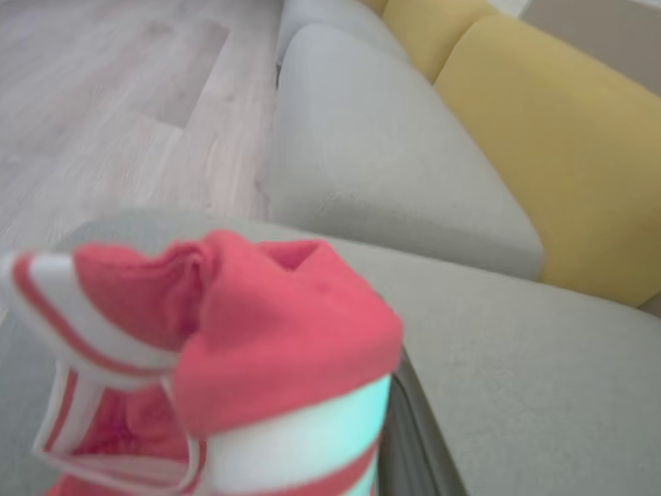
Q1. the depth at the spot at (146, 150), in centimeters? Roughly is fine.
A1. About 100 centimeters.

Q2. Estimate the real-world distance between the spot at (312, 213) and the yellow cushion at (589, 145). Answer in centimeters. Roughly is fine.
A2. 66 centimeters

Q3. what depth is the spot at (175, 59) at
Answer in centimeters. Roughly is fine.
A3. Estimated at 146 centimeters.

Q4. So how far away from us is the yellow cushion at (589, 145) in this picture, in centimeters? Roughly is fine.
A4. Estimated at 74 centimeters.

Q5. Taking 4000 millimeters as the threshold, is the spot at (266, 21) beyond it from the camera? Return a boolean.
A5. False

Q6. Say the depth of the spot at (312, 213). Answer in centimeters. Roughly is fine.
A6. The spot at (312, 213) sits about 60 centimeters away.

